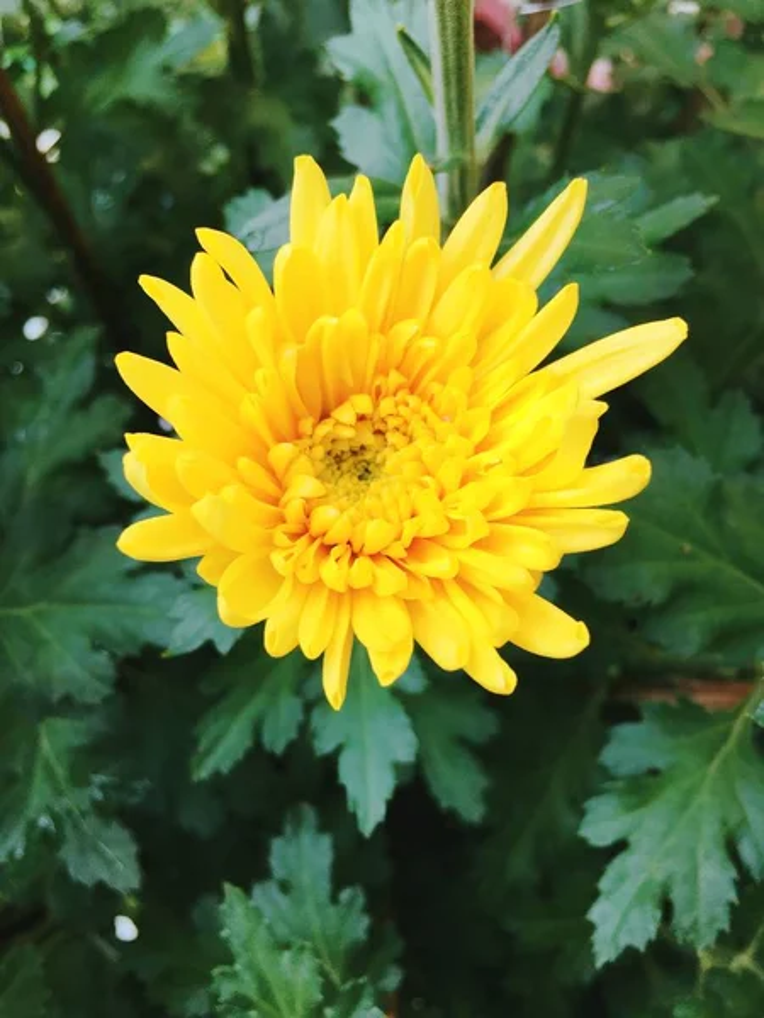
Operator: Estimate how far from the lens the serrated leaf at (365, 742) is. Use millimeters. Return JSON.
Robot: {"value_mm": 272}
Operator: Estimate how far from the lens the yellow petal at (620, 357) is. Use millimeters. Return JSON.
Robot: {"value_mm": 238}
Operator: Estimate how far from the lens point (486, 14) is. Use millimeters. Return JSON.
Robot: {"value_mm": 349}
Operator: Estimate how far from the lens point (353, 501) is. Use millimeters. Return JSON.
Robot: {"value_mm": 251}
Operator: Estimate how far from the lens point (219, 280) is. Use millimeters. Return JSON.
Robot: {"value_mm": 226}
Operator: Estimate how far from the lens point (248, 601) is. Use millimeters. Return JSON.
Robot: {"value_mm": 225}
